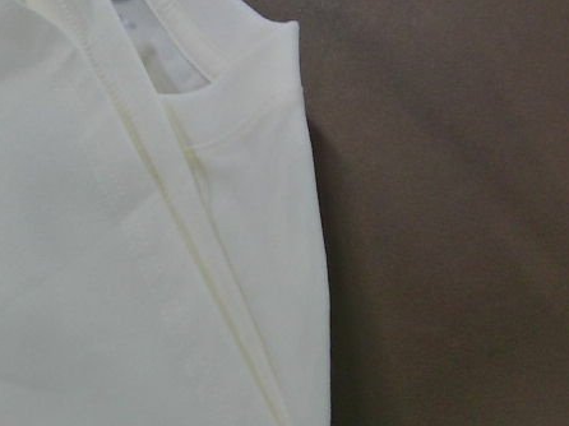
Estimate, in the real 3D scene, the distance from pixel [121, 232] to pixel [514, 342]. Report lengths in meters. 0.146
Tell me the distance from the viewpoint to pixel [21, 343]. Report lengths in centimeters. 23.2
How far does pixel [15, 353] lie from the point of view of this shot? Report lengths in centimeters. 23.2
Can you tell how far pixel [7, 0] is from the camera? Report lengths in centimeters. 24.5
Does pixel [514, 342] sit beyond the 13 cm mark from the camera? yes
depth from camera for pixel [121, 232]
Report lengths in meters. 0.227
